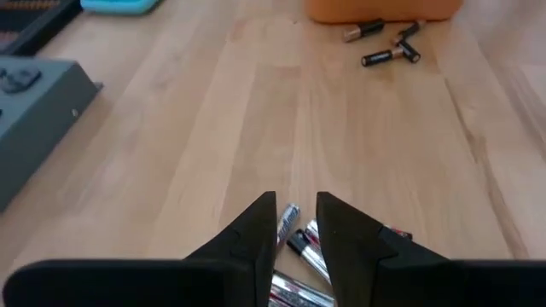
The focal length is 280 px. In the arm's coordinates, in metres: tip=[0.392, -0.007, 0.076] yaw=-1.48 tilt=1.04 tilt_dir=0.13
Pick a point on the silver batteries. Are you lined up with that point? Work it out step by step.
Silver batteries: pixel (312, 257)
Spot straight below the gripper: (301, 268)
Gap right in the image: about 0.007 m
Gap up in the image: about 0.003 m
Image right, in the arm's axes = (cos(yaw), sin(yaw)) = (cos(-1.48), sin(-1.48)) = (0.091, -0.996)
Image up, in the arm's axes = (-sin(yaw), cos(yaw)) = (0.996, 0.091)
Move = gap right * image right + gap up * image up = 0.007 * (0.091, -0.996) + 0.003 * (0.996, 0.091) = (0.004, -0.007) m
Goal = tip + move = (0.392, -0.007) + (0.004, -0.007) = (0.396, -0.014) m
Distance to move = sqrt(0.004^2 + (-0.007)^2) = 0.008 m
Lined up (within 0.02 m)? 0.008 < 0.02, so yes
